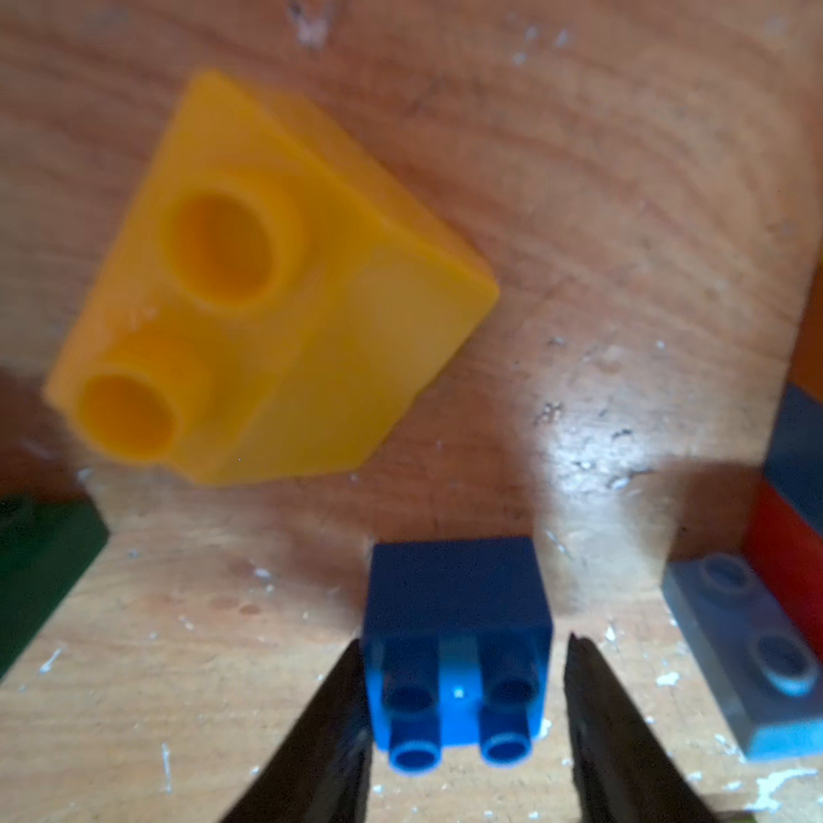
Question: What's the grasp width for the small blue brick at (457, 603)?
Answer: 31 millimetres

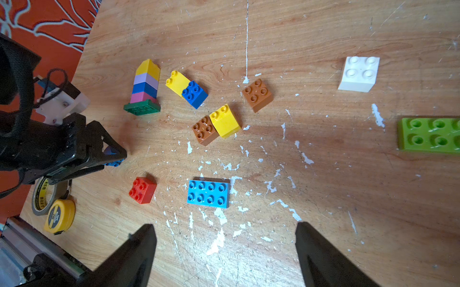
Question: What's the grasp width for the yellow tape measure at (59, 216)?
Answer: 54 millimetres

